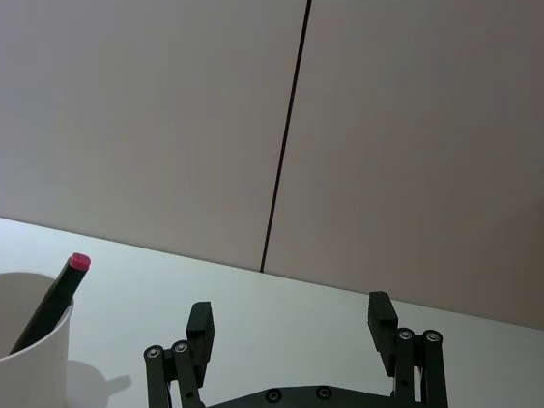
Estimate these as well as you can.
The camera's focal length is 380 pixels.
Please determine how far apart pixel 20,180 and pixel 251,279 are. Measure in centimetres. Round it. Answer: 34
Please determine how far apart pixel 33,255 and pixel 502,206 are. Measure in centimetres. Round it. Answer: 57
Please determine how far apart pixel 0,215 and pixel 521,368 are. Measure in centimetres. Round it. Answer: 71
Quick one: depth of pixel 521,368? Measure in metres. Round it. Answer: 0.45
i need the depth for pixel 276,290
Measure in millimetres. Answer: 494
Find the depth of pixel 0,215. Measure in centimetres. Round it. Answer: 54
